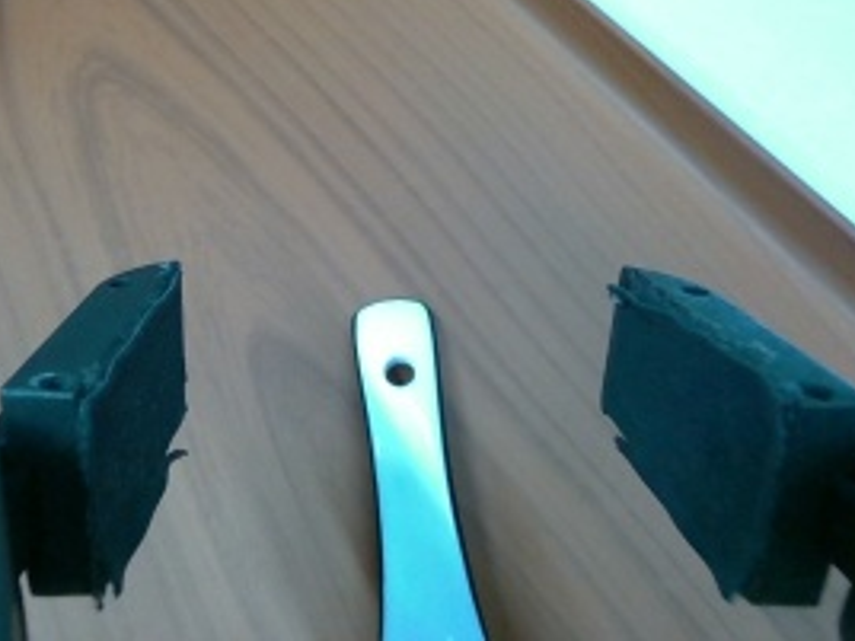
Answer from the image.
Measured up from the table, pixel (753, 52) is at 0.0 centimetres.
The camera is 14.6 centimetres above the table.
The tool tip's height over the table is 4.4 centimetres.
